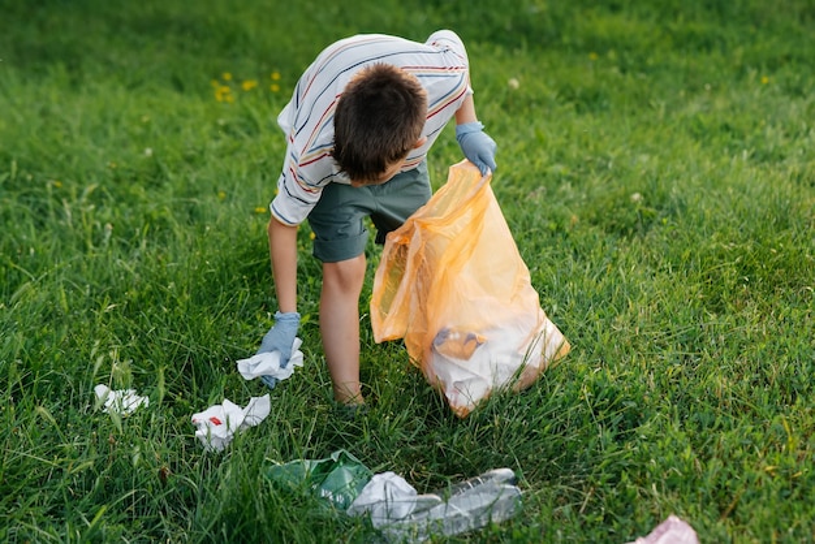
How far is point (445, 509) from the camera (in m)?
2.217
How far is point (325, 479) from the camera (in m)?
2.320
